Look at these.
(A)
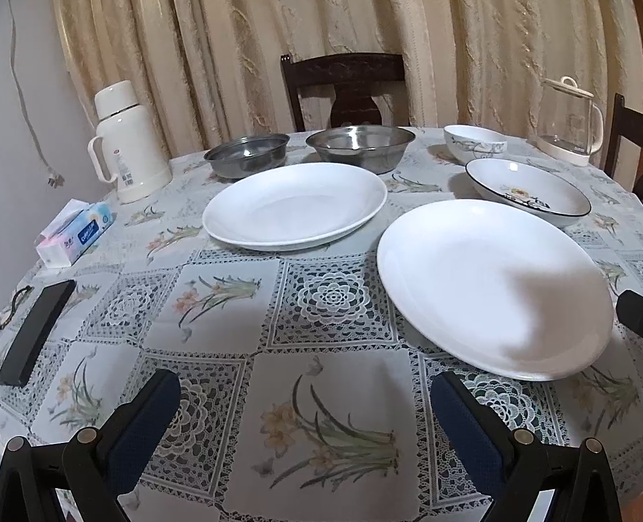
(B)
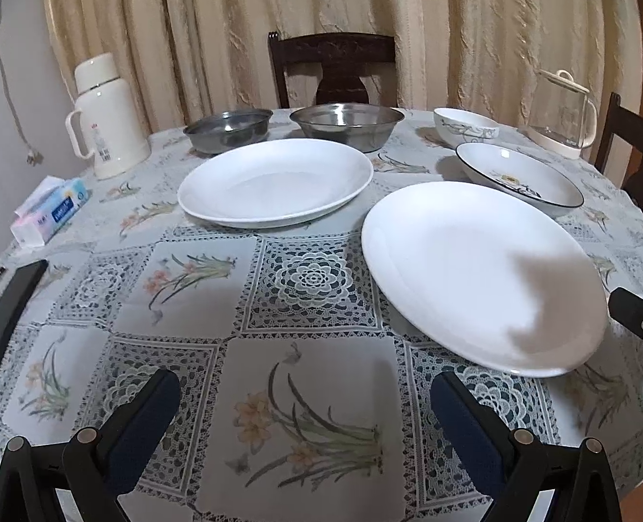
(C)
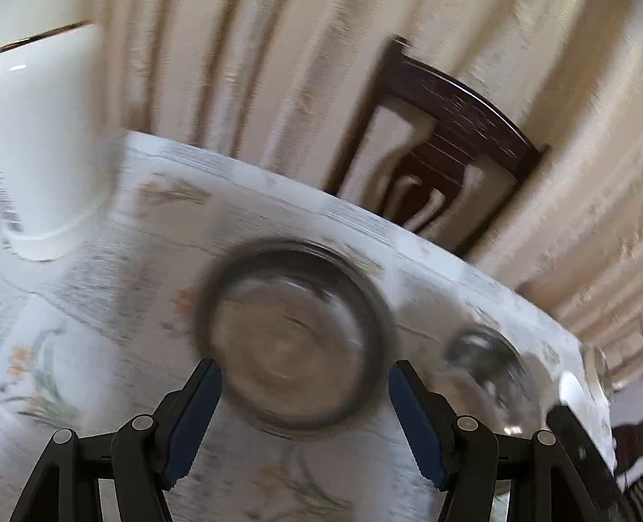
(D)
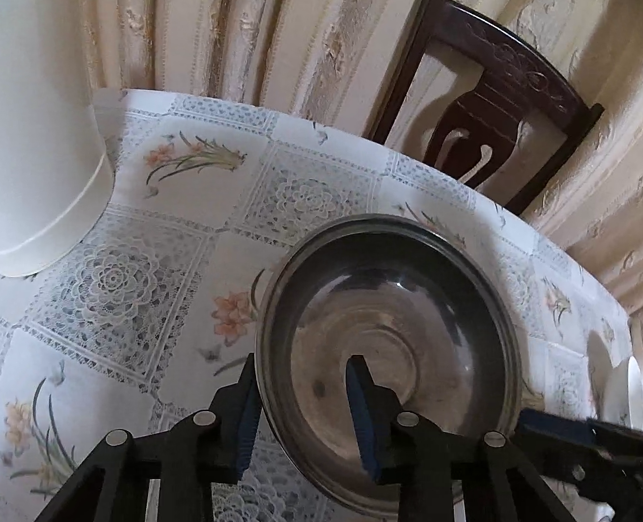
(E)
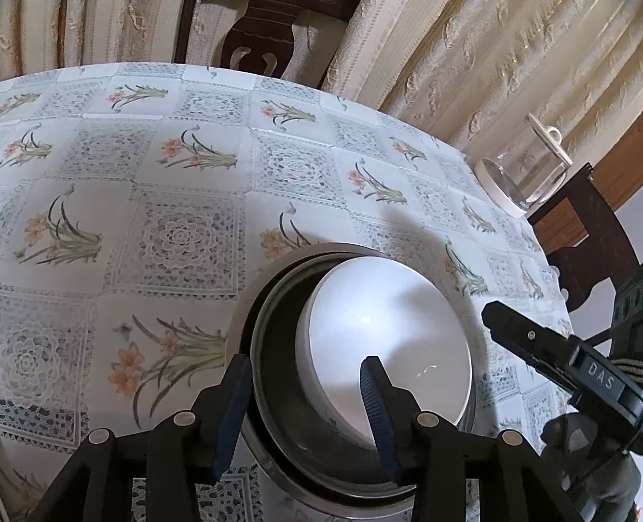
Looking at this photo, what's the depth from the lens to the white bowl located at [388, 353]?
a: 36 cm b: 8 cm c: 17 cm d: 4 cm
c
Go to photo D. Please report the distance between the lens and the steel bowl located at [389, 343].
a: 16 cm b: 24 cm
a
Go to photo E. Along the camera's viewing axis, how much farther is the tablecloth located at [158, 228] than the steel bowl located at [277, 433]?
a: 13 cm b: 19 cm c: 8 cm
c
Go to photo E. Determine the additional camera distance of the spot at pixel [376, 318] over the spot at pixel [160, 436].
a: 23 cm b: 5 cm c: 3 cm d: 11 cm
d
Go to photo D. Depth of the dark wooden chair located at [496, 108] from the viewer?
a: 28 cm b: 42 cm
b
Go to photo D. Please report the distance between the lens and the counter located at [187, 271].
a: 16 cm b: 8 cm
a
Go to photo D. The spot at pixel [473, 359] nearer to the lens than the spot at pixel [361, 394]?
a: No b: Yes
a
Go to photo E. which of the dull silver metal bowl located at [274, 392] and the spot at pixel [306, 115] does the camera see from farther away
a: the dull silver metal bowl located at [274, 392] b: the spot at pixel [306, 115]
b
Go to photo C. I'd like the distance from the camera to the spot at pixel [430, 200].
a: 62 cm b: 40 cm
a
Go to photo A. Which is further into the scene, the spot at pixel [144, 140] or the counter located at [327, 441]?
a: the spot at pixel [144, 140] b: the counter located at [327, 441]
a
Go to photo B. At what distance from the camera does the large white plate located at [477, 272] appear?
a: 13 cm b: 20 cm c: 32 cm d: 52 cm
b
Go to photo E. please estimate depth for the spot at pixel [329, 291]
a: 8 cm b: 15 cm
b
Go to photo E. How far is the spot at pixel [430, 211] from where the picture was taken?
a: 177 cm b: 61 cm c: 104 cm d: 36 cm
d
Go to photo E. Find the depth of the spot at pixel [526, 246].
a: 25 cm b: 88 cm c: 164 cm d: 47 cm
d
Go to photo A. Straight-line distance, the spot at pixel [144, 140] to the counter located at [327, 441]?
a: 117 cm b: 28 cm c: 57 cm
c
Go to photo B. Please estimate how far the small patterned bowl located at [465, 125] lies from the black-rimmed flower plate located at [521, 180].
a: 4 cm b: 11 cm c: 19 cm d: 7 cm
b
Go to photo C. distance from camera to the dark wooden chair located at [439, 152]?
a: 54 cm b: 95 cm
a
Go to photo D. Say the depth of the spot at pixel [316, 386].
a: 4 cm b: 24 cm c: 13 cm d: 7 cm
c
